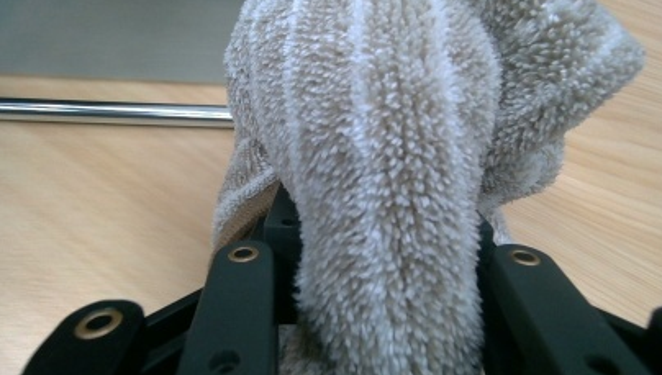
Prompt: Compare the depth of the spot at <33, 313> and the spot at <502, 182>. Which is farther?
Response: spot at <33, 313>

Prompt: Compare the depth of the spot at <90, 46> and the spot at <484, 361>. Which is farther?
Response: spot at <90, 46>

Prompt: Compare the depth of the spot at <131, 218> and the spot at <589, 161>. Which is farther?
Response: spot at <589, 161>

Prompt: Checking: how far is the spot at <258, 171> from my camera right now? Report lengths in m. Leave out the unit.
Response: 0.093

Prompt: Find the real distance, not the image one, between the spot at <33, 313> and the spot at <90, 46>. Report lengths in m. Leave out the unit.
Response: 0.144

